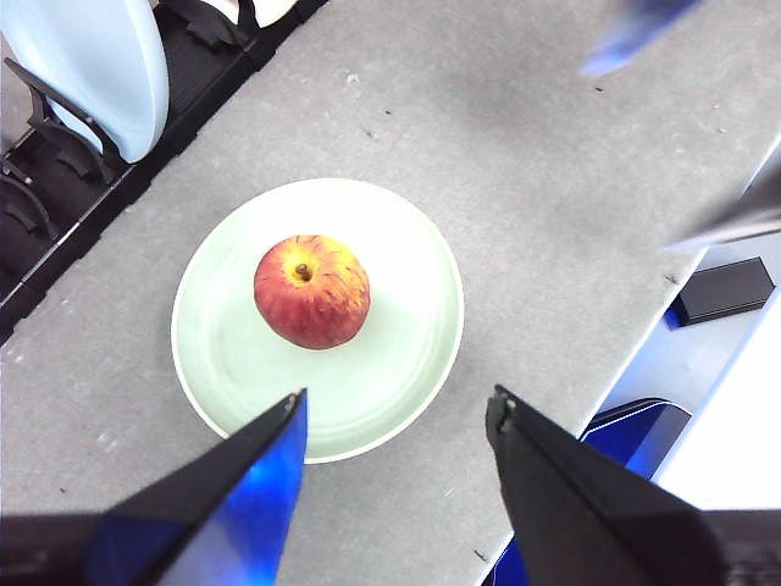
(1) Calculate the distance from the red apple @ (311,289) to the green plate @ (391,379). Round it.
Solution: I get 0.10 metres.
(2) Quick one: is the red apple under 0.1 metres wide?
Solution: yes
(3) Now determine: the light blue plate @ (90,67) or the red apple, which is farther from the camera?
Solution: The more distant is the light blue plate.
